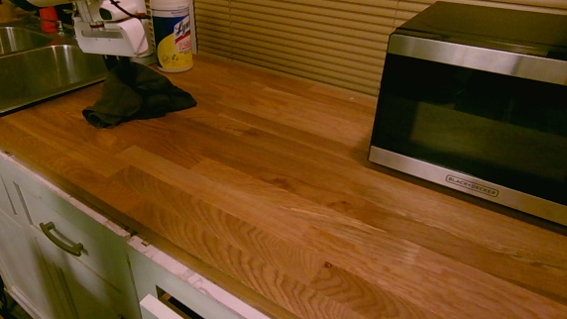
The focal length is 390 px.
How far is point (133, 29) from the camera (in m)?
0.80
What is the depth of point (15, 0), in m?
0.69
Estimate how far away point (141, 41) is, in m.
0.81
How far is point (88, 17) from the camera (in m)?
0.80
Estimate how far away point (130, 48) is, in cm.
81.0
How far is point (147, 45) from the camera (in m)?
0.82
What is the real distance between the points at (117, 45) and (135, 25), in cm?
6.5
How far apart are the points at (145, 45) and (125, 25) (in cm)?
5.6
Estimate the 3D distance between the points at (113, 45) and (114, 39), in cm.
1.6
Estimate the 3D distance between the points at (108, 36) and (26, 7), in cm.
16.5
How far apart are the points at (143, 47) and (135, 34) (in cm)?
3.0
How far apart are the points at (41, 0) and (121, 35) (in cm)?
15.7
